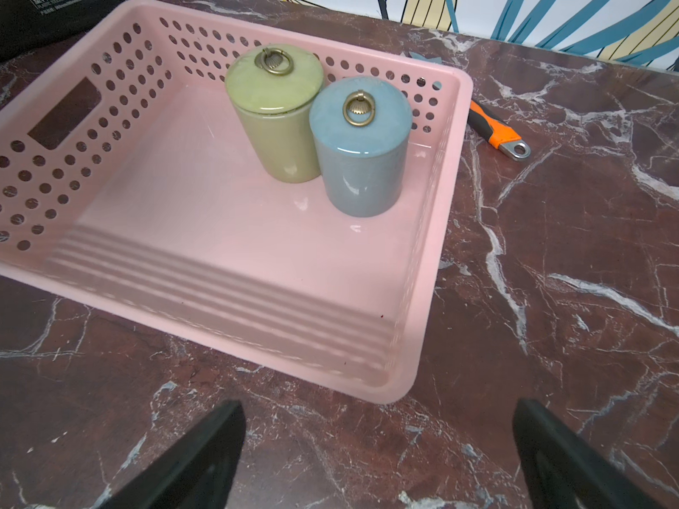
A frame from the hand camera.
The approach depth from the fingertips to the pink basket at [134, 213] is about 7.8 in.
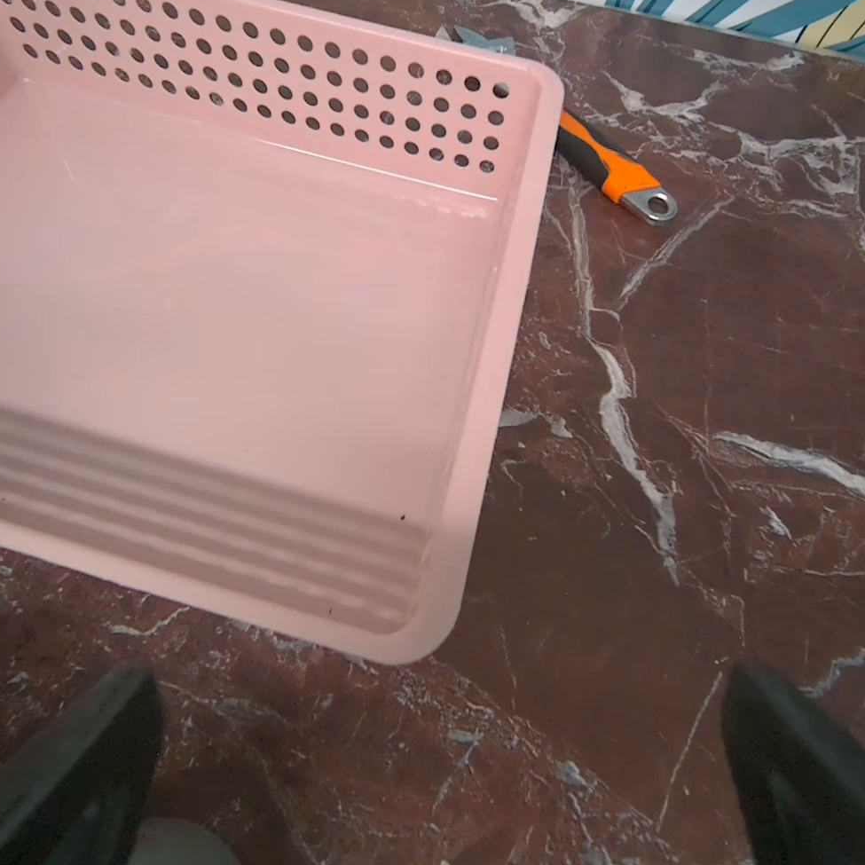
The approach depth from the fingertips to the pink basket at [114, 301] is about 8.7 in.
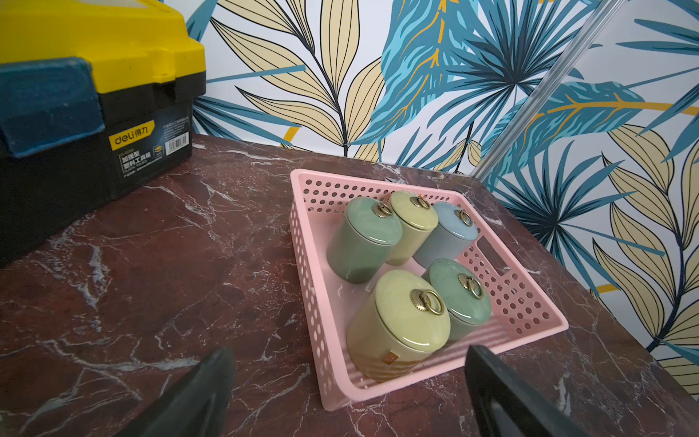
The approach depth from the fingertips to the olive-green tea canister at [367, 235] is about 7.4 in.
